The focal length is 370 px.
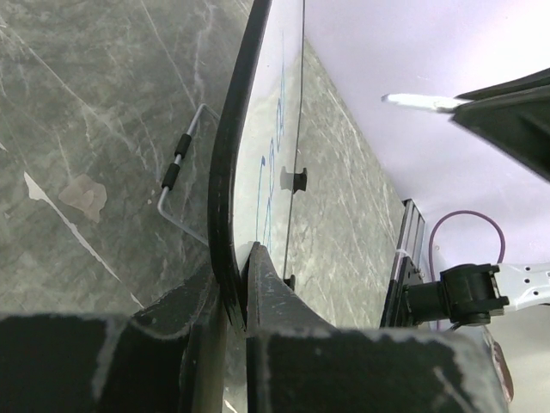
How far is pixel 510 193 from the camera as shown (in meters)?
0.782

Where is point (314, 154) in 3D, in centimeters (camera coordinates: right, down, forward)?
(6.0, -8.1, 58.4)

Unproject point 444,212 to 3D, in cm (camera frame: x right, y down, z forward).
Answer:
(38.4, 1.3, 85.9)

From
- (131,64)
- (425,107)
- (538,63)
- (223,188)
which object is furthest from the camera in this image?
(538,63)

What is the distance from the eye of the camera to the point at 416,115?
0.767 metres

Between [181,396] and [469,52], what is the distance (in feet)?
2.559

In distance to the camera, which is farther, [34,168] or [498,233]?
[498,233]

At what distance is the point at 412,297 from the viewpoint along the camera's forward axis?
0.633 meters

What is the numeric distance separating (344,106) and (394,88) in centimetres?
10.7

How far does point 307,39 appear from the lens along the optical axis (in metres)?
0.758

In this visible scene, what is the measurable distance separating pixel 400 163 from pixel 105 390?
86.0 centimetres

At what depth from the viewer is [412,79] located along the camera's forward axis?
2.404 feet

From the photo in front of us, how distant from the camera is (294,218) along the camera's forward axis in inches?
19.07

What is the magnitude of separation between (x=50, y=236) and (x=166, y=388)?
0.809 ft

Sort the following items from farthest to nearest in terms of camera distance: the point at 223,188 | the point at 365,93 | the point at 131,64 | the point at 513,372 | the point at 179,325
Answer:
the point at 513,372 → the point at 365,93 → the point at 131,64 → the point at 223,188 → the point at 179,325

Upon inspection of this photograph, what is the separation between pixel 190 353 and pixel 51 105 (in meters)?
0.301

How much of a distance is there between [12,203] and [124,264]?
88mm

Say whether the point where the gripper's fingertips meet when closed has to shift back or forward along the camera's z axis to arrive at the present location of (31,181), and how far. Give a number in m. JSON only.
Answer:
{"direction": "forward", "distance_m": 0.101}

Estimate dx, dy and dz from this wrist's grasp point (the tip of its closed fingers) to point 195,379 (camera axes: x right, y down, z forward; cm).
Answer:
(0.2, 0.7, -9.6)

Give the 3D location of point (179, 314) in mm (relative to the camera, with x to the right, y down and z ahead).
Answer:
(-20, 23, 78)

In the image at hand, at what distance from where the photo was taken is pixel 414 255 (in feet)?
2.538

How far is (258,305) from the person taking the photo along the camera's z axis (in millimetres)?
86

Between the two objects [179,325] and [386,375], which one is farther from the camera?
[179,325]

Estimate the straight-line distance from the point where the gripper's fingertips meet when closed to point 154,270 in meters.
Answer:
0.180

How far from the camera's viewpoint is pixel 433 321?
2.064 feet

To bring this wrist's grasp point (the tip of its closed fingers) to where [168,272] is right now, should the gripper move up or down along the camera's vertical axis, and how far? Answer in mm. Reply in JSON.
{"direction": "down", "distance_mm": 38}

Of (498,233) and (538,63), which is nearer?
(538,63)
